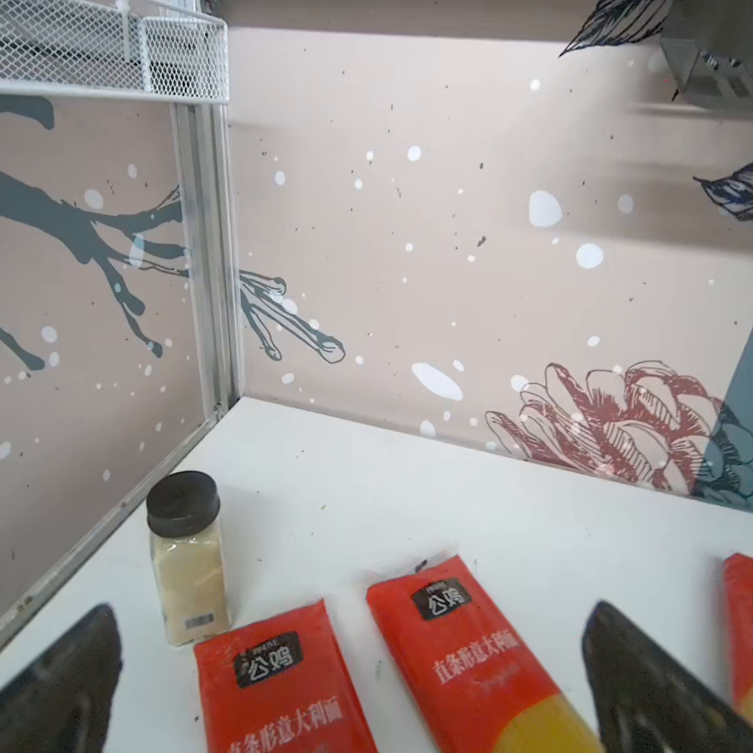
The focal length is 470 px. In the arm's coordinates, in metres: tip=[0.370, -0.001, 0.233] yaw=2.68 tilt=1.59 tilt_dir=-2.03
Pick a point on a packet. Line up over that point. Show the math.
Packet: at (284, 719)
Where the gripper would land: below the picture
Gap right in the picture ≈ -0.020 m
Gap up in the picture ≈ 0.087 m
Picture right, in the arm's axes = (cos(yaw), sin(yaw)) = (cos(2.68), sin(2.68)) = (-0.895, 0.445)
Picture up, in the arm's axes = (-sin(yaw), cos(yaw)) = (-0.445, -0.895)
Move = gap right · picture right + gap up · picture up = -0.020 · (-0.895, 0.445) + 0.087 · (-0.445, -0.895) = (-0.021, -0.087) m
Target = tip + move = (0.370, -0.001) + (-0.021, -0.087) = (0.349, -0.088) m
Length of the move = √((-0.021)² + (-0.087)²) = 0.089 m
Lined up before moving (within 0.02 m)? 0.089 ≥ 0.02, so no
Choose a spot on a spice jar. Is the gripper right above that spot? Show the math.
Spice jar: at (182, 497)
Where the gripper would land: below the picture
Gap right in the picture ≈ -0.091 m
Gap up in the picture ≈ 0.163 m
Picture right, in the arm's axes = (cos(yaw), sin(yaw)) = (cos(2.68), sin(2.68)) = (-0.895, 0.445)
Picture up, in the arm's axes = (-sin(yaw), cos(yaw)) = (-0.445, -0.895)
Move = gap right · picture right + gap up · picture up = -0.091 · (-0.895, 0.445) + 0.163 · (-0.445, -0.895) = (0.009, -0.186) m
Target = tip + move = (0.370, -0.001) + (0.009, -0.186) = (0.379, -0.187) m
Length of the move = √(0.009² + (-0.186)²) = 0.186 m
Lined up (within 0.02 m)? 0.186 ≥ 0.02, so no
